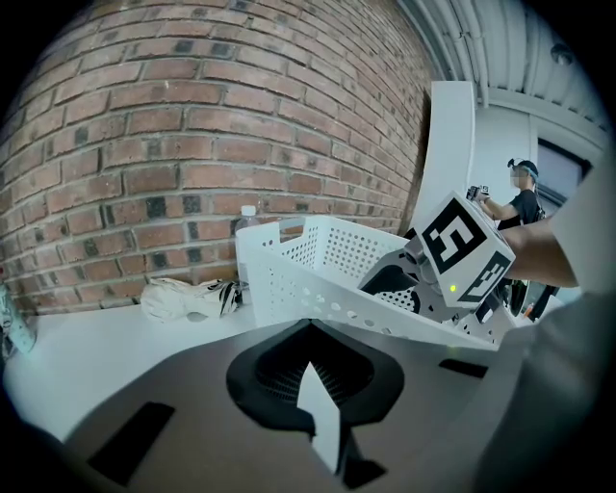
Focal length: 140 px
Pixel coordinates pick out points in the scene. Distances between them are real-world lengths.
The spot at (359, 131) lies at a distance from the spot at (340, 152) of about 0.123 meters.
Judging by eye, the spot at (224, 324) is 0.264 meters from the camera.
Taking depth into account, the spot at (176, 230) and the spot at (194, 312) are 0.187 meters apart.
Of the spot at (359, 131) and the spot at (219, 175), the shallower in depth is the spot at (219, 175).
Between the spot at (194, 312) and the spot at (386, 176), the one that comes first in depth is the spot at (194, 312).
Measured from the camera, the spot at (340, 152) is 0.394 meters away.
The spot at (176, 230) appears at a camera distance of 0.246 meters.
